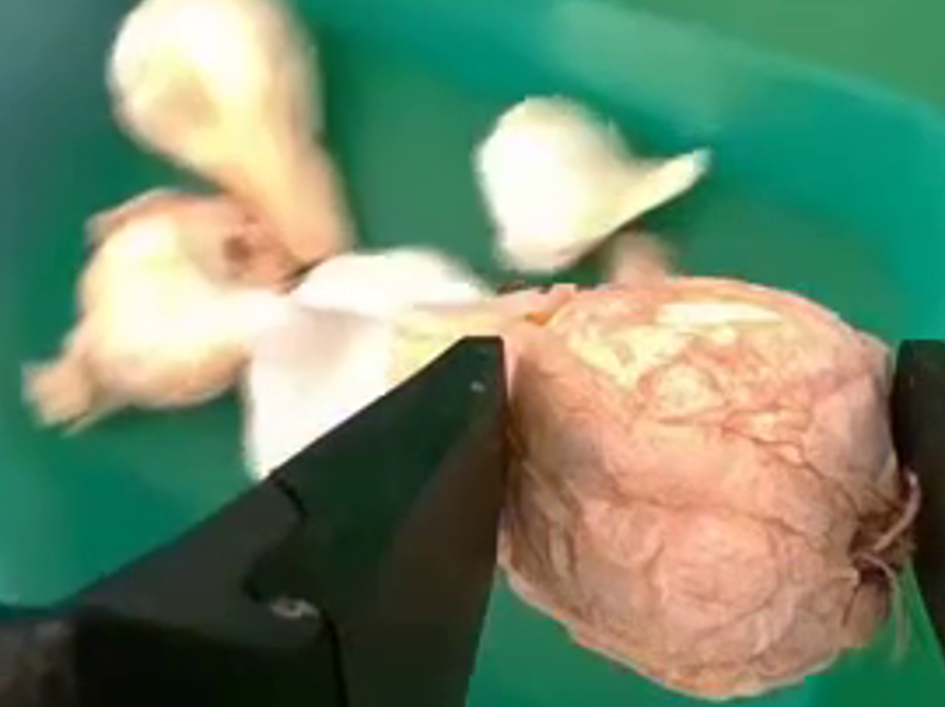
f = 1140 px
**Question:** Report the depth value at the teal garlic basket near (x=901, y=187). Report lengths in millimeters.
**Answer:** It's roughly 218 millimeters from the lens.

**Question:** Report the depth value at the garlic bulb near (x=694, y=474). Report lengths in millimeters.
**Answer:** It's roughly 92 millimeters from the lens.

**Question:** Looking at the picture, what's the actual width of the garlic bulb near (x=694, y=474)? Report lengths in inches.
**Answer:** 1.3 inches wide.

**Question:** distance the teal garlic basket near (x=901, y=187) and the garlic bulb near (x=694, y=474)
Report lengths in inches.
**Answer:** Best guess: 5.5 inches.

